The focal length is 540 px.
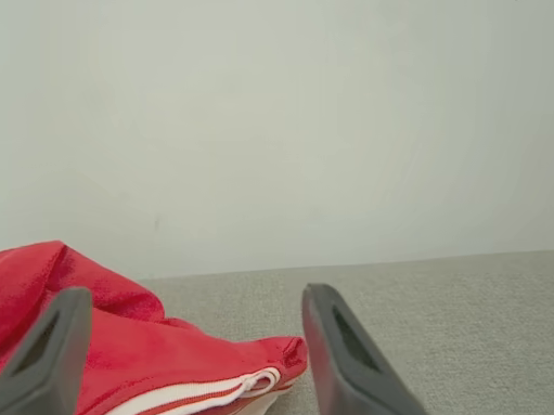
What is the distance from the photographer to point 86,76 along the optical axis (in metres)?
0.568

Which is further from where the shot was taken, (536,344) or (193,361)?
(536,344)

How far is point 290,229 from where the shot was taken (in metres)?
0.617

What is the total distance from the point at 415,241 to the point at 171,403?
17.86 inches

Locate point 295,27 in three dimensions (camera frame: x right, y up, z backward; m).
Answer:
(0.016, 0.176, -0.564)

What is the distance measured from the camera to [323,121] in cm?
58.8

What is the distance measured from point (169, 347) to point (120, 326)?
0.107ft

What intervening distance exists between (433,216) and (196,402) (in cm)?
45.2

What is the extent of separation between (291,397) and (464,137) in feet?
1.317

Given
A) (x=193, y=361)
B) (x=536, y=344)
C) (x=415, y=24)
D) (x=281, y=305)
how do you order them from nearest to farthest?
1. (x=193, y=361)
2. (x=536, y=344)
3. (x=281, y=305)
4. (x=415, y=24)

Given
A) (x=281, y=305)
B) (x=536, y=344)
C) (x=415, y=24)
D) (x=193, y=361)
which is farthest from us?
(x=415, y=24)

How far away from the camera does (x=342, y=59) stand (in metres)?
0.573

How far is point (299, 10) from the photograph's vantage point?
1.837 ft

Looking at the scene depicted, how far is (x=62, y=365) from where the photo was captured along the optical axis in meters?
0.084

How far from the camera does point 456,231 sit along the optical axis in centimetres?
62.2

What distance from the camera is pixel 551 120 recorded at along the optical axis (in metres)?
0.593

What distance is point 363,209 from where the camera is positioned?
0.613m

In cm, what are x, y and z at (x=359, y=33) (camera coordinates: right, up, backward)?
(7.9, 16.9, -56.7)

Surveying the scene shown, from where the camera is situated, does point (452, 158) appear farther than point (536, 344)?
Yes

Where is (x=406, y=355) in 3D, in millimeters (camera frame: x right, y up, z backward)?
(77, -89, -318)

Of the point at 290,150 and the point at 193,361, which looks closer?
the point at 193,361

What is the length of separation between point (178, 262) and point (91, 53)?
0.245 meters

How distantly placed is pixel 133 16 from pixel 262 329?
14.46 inches
